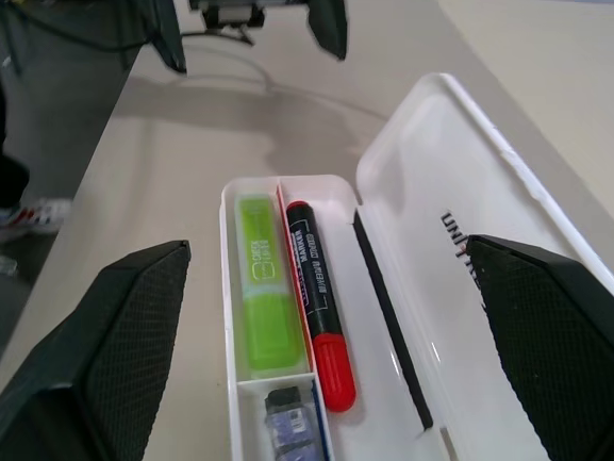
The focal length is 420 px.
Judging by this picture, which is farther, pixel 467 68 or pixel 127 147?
pixel 467 68

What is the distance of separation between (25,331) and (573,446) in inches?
9.42

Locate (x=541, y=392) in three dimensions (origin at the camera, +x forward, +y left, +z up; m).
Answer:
(0.075, -0.041, -0.029)

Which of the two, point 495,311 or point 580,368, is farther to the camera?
point 495,311

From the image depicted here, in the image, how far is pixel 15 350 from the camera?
20.8 centimetres

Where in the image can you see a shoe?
(4,218)

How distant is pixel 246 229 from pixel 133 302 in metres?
0.179

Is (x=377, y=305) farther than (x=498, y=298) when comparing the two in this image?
Yes

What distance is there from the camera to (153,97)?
1.188 ft

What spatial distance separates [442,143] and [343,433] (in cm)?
15.2

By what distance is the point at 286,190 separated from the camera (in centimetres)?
28.1

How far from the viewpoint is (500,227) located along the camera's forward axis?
182mm

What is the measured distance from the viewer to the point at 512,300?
8.6 cm

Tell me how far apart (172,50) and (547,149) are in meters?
0.328

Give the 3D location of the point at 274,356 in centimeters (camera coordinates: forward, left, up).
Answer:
(20.0, 1.6, -5.9)

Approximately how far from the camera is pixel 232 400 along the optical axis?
19.5 centimetres

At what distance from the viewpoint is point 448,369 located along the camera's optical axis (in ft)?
0.646

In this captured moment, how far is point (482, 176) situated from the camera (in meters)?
0.195
